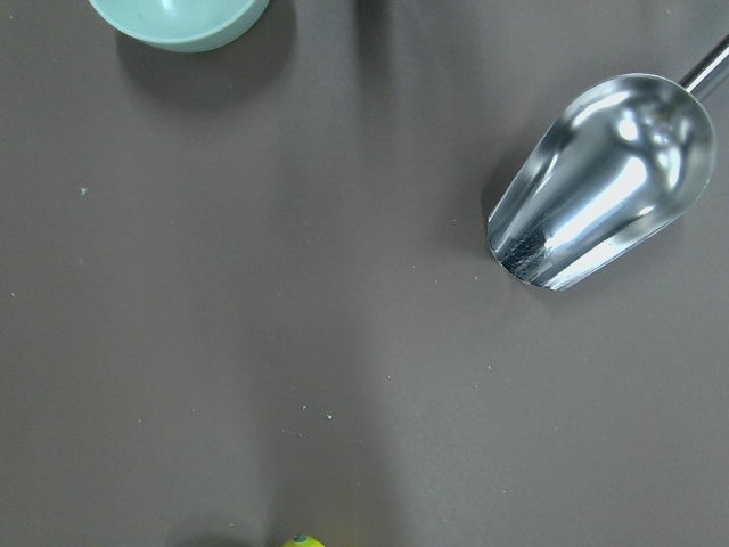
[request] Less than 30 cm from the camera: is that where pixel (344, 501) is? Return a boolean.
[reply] False
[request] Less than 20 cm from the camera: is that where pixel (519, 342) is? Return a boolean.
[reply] False
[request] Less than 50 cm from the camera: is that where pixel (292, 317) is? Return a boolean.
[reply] True
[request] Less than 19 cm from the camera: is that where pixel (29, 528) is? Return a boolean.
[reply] False
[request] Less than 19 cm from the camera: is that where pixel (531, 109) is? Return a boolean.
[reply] False
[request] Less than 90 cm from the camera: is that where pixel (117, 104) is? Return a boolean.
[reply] True
